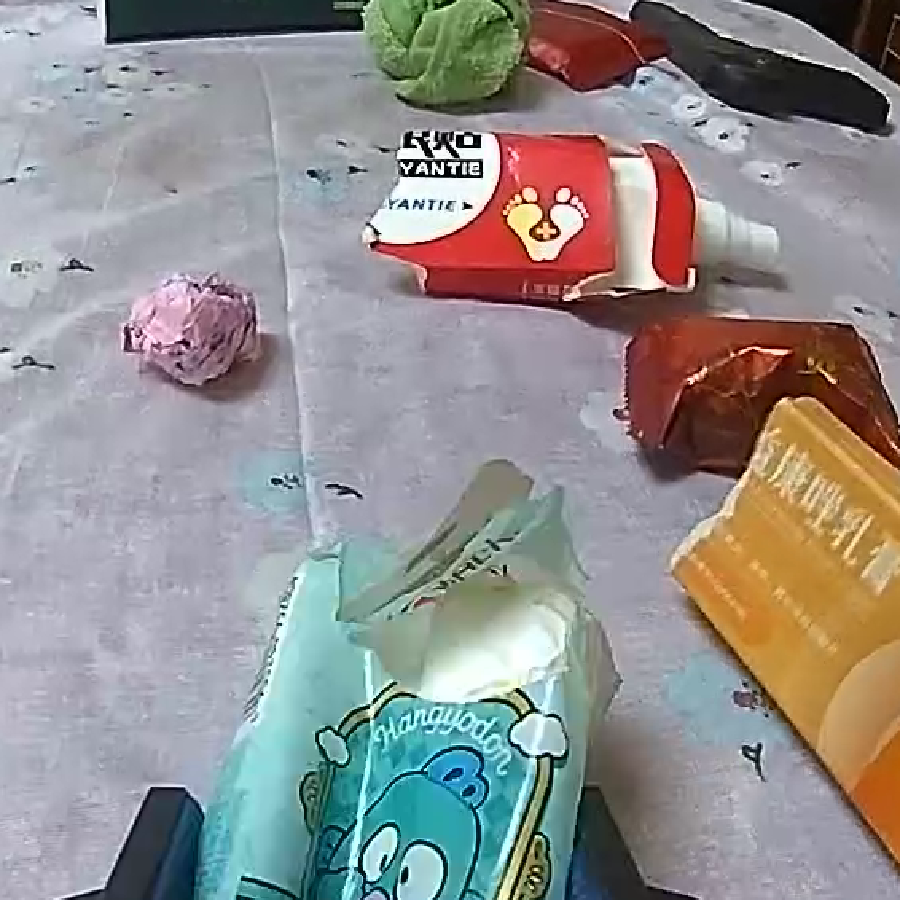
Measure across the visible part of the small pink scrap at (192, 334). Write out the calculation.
True size ≈ 2.5 cm
Opposite edges: (171, 376), (221, 278)
Size in the image = √((221 - 171)² + (376 - 278)²) = 110 px
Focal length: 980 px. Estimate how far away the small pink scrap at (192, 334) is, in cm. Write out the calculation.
Distance from the camera = focal length · true size / size in the image = 980 · 2.5 / 110 = 22.3 cm
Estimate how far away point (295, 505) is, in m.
0.20
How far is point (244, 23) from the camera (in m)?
0.44
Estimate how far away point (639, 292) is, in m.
0.26
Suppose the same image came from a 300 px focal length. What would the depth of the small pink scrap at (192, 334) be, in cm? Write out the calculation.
Distance from the camera = focal length · true size / size in the image = 300 · 2.5 / 110 = 6.8 cm
